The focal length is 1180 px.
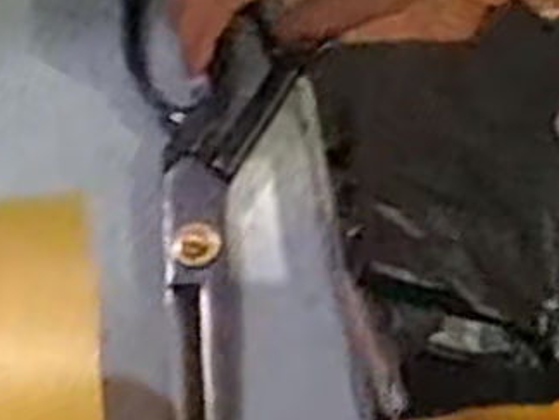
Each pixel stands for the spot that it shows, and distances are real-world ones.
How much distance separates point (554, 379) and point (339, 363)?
713 mm

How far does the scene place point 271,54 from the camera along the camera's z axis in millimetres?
451

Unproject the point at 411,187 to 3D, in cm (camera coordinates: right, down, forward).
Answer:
(11.9, -2.1, 114.1)

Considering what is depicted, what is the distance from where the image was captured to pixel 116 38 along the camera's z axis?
45.8 centimetres

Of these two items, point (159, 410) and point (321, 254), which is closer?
point (159, 410)

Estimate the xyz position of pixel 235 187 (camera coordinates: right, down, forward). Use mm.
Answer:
(-16, -8, 434)

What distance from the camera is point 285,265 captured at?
0.425 m

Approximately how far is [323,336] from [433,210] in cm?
73.9

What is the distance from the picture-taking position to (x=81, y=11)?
0.466 metres

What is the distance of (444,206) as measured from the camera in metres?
1.147

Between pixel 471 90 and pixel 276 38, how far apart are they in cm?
78.7

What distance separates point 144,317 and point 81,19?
13.3cm

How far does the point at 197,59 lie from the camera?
44.4 centimetres

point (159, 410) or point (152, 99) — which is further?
point (152, 99)

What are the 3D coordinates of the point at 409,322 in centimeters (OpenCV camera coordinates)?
(11.0, 9.8, 106.9)

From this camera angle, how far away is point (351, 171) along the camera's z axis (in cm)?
111.6

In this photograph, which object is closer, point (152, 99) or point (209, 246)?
point (209, 246)

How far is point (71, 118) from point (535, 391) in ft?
2.377

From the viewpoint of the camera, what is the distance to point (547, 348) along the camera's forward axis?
108.8 centimetres

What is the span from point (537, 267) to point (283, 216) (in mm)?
731

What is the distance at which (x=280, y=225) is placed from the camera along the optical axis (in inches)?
16.98
